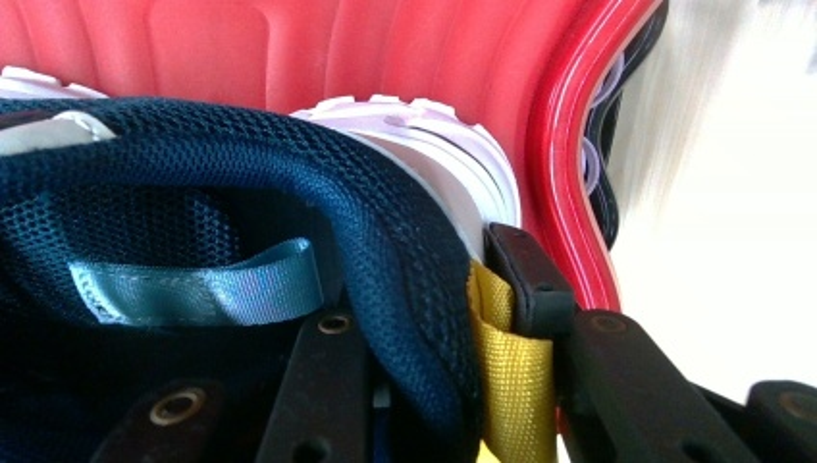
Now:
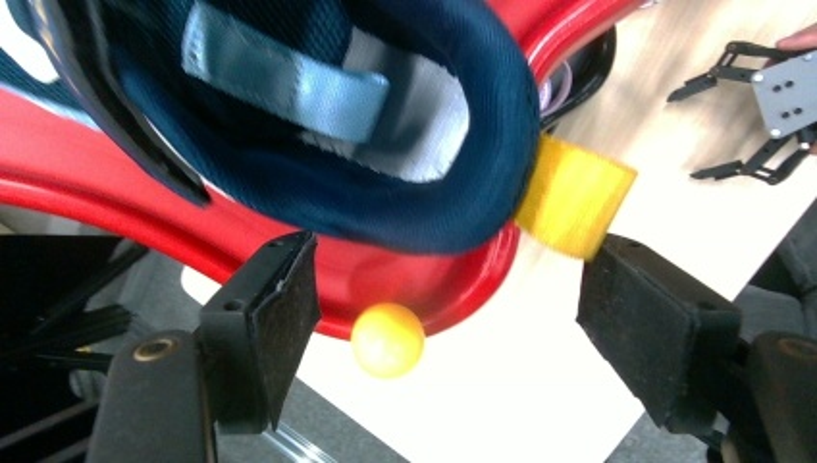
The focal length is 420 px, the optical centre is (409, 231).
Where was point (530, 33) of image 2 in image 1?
[548, 74]
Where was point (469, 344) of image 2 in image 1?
hidden
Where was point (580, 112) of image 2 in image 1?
[648, 56]
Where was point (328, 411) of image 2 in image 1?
hidden
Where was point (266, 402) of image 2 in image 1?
on the gripper
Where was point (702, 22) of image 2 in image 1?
out of view
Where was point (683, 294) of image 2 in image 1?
on the gripper
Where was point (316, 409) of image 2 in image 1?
hidden
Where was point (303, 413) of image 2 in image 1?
hidden
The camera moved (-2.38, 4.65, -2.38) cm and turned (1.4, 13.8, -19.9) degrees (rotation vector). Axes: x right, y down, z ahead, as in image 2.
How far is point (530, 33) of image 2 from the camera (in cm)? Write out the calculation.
In image 1: (548, 74)
Lens distortion: small
With the camera's turn undone = (548, 74) rotated by (-1.4, -13.8, 19.9) degrees = (483, 130)
Disparity in y = 130 - 33 = 97 px
Pixels from centre = 130 - 231 = -101 px
Depth = (focal length * move down - pixels from centre * move ahead) / disparity = (420 * 4.65 - (-101) * (-2.38)) / 97 = (1953 - 240.38) / 97 = 1712.62 / 97 = 17.7 cm
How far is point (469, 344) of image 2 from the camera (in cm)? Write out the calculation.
In image 1: hidden, so can't triangulate
Depth by eye ≈ 51.2 cm
